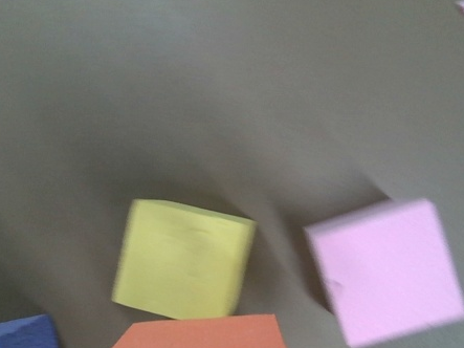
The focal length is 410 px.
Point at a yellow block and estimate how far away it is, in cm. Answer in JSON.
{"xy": [181, 266], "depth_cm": 21.8}
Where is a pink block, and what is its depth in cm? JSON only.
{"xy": [382, 254], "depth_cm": 20.1}
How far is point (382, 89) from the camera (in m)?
0.252
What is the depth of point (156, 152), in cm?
27.4
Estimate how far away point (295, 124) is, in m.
0.261
